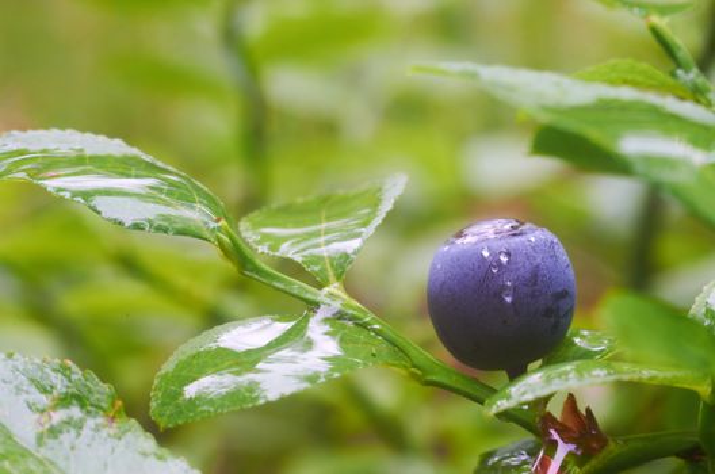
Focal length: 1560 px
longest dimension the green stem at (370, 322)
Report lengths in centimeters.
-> 2.0 cm
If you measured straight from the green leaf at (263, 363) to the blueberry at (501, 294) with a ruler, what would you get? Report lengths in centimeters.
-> 1.4 cm
